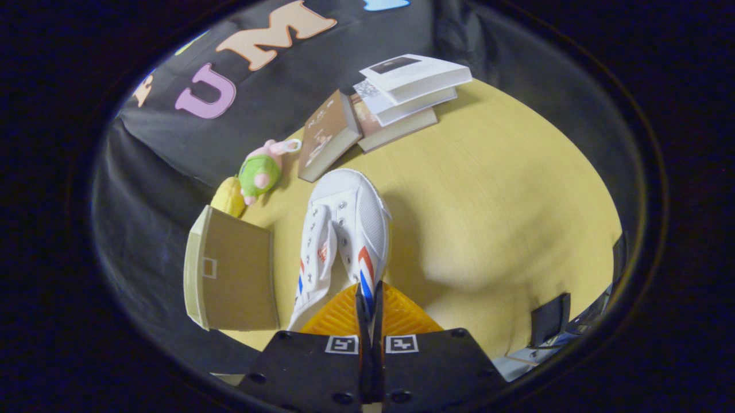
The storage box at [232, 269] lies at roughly 267 mm from the camera.
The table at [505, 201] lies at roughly 207 mm from the camera.
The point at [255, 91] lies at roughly 461 mm from the camera.
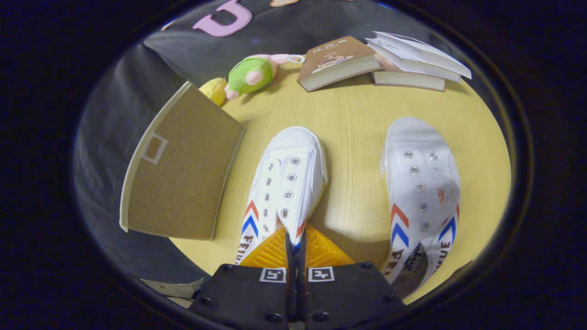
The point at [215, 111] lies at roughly 229 mm from the camera.
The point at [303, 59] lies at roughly 285 mm from the camera.
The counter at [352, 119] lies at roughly 207 mm from the camera.
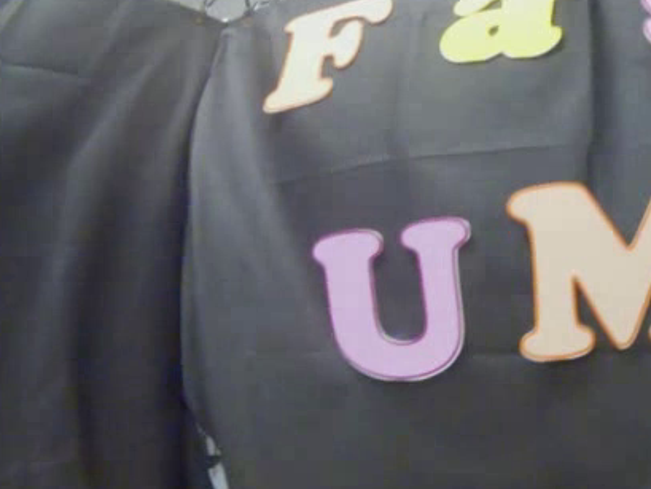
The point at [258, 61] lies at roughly 1242 mm from the camera.
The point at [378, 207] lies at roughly 980 mm from the camera.
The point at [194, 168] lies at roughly 1225 mm from the camera.
